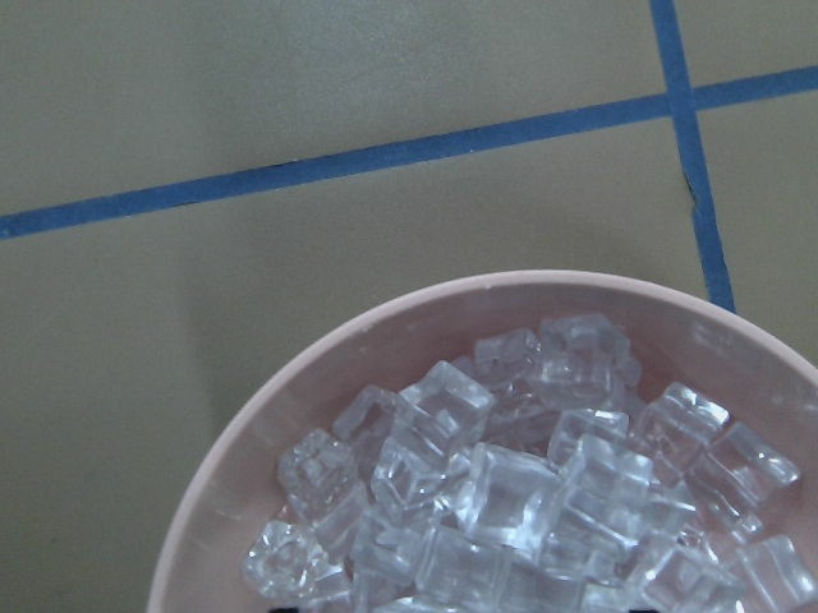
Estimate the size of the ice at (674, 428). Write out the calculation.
Physical size ≈ 2.5 cm
Edge pixels: (651, 456), (703, 396)
Size in the image = √((703 - 651)² + (456 - 396)²) = 79 px
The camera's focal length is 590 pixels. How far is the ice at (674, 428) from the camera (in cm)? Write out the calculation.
Depth = focal length · physical size / size in the image = 590 · 2.5 / 79 = 18.7 cm
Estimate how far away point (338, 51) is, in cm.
25.1
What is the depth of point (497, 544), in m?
0.184
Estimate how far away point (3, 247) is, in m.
0.250
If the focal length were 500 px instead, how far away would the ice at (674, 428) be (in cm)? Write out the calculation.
Depth = focal length · physical size / size in the image = 500 · 2.5 / 79 = 15.8 cm
